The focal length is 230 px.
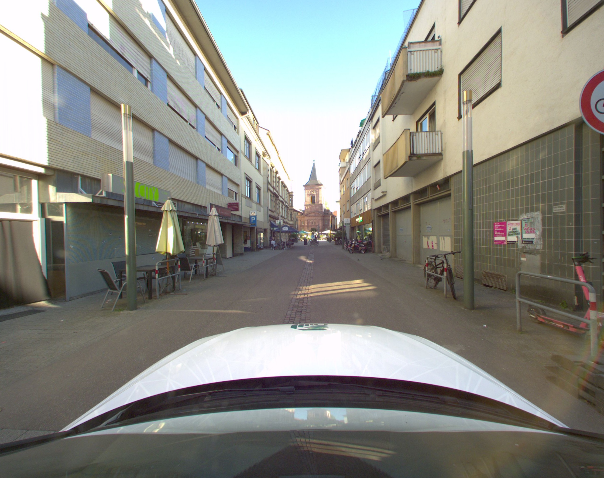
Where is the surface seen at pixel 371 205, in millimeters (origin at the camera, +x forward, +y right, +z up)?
(20039, 5751, 2854)

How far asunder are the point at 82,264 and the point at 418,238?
43.0ft

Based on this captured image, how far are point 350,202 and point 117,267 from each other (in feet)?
91.6

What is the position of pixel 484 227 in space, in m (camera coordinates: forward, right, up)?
(6.73, 5.30, 0.30)

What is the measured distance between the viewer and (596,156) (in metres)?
4.26

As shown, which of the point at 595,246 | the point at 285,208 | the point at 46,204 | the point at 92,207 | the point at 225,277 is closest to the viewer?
the point at 595,246

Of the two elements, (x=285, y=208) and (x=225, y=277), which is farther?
(x=285, y=208)

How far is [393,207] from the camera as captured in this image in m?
15.2

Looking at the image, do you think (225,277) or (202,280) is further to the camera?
(225,277)

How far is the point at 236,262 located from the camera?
13785 millimetres

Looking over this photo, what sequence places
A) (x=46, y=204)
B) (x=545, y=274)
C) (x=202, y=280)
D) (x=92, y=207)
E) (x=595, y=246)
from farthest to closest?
(x=202, y=280) > (x=92, y=207) > (x=46, y=204) > (x=595, y=246) > (x=545, y=274)

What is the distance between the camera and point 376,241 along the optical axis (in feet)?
62.2

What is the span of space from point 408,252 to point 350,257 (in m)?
4.13

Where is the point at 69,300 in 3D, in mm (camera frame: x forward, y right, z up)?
(5679, -5960, -1541)

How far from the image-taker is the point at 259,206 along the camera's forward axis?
85.4 feet

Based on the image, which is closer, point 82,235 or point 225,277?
point 82,235

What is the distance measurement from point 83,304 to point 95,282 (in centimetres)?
125

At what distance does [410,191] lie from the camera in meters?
11.8

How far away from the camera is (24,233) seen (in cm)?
529

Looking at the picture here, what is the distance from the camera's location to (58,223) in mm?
5720

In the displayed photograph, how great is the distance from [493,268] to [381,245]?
40.9ft

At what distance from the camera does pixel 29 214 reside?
5433mm

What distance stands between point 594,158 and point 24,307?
12.1 m
